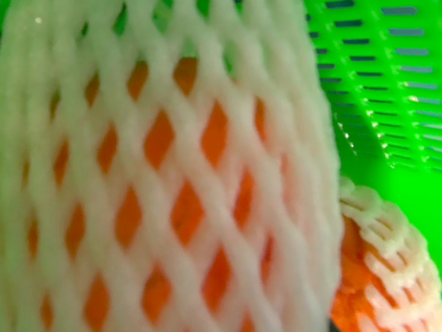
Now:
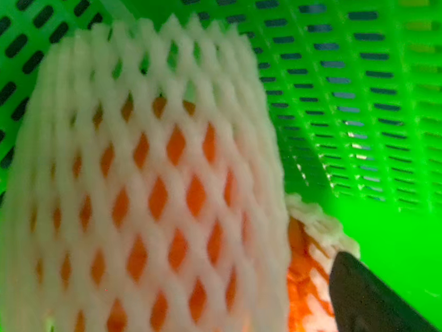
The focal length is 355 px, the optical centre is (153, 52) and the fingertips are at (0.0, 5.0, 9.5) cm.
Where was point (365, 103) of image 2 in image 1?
out of view
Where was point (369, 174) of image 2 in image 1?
[438, 145]
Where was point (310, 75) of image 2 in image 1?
[367, 27]
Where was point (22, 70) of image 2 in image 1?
out of view
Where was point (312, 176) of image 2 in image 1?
[362, 146]
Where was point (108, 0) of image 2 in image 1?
out of view
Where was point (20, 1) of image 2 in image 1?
out of view
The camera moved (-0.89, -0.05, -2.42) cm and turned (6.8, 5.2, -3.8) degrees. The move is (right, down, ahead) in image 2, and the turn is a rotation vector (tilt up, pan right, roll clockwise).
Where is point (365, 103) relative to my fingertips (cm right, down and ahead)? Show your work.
In image 1: out of view, so can't triangulate
Estimated depth ≈ 11.2 cm
Right of the camera = (x − centre x) × depth ÷ focal length = (365 − 153) × 11.2 ÷ 355 = 6.7 cm
Down from the camera = (y − centre y) × depth ÷ focal length = (103 − 52) × 11.2 ÷ 355 = 1.6 cm
From the fingertips = (right, down, depth) − fingertips = (6.7, 1.6, 11.2) − (0.0, 5.0, 9.5) = (6.7, -3.4, 1.7) cm
If I closed now, would that point be between the fingertips? no
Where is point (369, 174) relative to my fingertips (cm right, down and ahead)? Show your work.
In image 1: (438, 145)
Lens distortion: small, but non-square pixels can throw off triangulation
Estimated depth ≈ 14.0 cm
Right of the camera ≈ 8.6 cm
Down from the camera ≈ 4.5 cm
From the fingertips = (right, down, depth) − fingertips = (8.6, 4.5, 14.0) − (0.0, 5.0, 9.5) = (8.6, -0.5, 4.5) cm
If I closed now, would that point be between the fingertips? no
